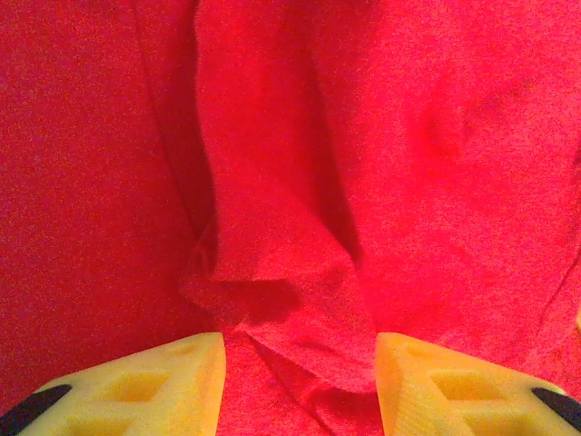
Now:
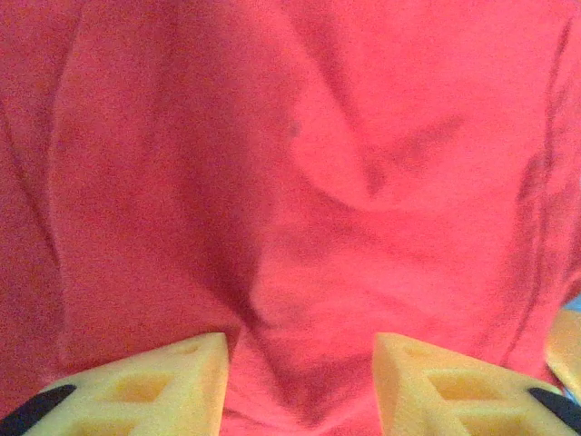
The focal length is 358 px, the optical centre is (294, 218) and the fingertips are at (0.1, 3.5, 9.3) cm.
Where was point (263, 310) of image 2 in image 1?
[358, 250]
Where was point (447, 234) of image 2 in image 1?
[511, 191]
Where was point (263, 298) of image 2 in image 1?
[359, 237]
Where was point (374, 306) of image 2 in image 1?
[446, 255]
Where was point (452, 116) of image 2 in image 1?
[527, 77]
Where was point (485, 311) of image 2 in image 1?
[535, 270]
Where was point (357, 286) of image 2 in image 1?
[434, 234]
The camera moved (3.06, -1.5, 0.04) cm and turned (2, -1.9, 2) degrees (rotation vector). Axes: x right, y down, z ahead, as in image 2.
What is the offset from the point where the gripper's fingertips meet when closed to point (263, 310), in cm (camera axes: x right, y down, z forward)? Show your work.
Match in image 1: (358, 250)
Lens distortion: small
Without the rotation = (358, 250) rotated by (-2, 1.9, -2) degrees = (372, 260)
Parallax in x = 372 - 263 = 109 px
Pixels from centre = 372 - 294 = 78 px
Depth = (focal length * move right - pixels from centre * move ahead) / parallax = (358 * 3.06 - 78 * 0.04) / 109 = (1095.48 - 3.12) / 109 = 1092.36 / 109 = 10.0 cm
Right of the camera = (x - centre x) * depth / focal length = (263 - 294) * 10.0 / 358 = -0.9 cm
Down from the camera = (y - centre y) * depth / focal length = (310 - 218) * 10.0 / 358 = 2.6 cm
From the fingertips = (right, down, depth) - fingertips = (-0.9, 2.6, 10.0) - (0.1, 3.5, 9.3) = (-1.0, -0.9, 0.7) cm
Would closing now pinch that exact spot? maybe
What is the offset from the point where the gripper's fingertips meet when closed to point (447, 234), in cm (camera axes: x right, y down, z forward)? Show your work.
Match in image 1: (511, 191)
Lens distortion: small
Without the rotation = (511, 191) rotated by (-2, 1.9, -2) degrees = (526, 195)
Parallax in x = 526 - 447 = 79 px
Pixels from centre = 526 - 294 = 232 px
Depth = (focal length * move right - pixels from centre * move ahead) / parallax = (358 * 3.06 - 232 * 0.04) / 79 = (1095.48 - 9.28) / 79 = 1086.2 / 79 = 13.7 cm
Right of the camera = (x - centre x) * depth / focal length = (447 - 294) * 13.7 / 358 = 5.9 cm
Down from the camera = (y - centre y) * depth / focal length = (234 - 218) * 13.7 / 358 = 0.6 cm
From the fingertips = (right, down, depth) - fingertips = (5.9, 0.6, 13.7) - (0.1, 3.5, 9.3) = (5.8, -2.9, 4.4) cm
Would closing now pinch that exact spot? no
